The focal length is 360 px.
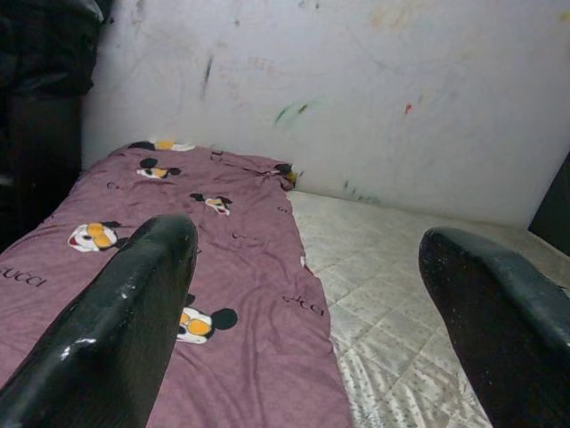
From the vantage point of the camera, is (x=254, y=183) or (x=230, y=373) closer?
(x=230, y=373)

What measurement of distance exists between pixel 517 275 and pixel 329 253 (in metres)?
0.928

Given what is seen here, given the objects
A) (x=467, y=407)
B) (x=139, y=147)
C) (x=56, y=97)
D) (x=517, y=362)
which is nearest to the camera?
(x=517, y=362)

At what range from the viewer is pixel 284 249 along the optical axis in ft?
2.974

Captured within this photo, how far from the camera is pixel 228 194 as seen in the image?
111.3cm

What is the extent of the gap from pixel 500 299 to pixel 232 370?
546 mm

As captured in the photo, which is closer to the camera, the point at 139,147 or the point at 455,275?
the point at 455,275

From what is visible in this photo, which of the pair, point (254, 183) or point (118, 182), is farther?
point (254, 183)

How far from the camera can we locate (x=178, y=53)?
1.183 m

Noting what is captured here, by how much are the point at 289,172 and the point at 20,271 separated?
2.809 ft

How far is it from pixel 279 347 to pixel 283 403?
0.357ft

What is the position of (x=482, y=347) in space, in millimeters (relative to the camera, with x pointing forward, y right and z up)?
(74, 40, -28)

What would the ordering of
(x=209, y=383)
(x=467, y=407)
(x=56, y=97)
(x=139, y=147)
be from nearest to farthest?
(x=209, y=383) → (x=467, y=407) → (x=56, y=97) → (x=139, y=147)

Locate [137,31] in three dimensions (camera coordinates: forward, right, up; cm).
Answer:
(114.6, -47.6, 57.1)

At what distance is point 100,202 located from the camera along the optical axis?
907 mm

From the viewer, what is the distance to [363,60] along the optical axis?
49.16 inches

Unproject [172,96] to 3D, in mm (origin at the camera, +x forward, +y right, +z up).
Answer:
(1232, -392, 392)

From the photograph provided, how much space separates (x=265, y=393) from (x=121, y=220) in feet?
1.821

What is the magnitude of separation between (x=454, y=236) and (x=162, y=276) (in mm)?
70

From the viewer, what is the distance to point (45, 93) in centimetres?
88.2

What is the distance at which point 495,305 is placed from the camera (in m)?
0.069

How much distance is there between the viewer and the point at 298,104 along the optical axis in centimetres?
128.8

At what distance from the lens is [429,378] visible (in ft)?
2.124
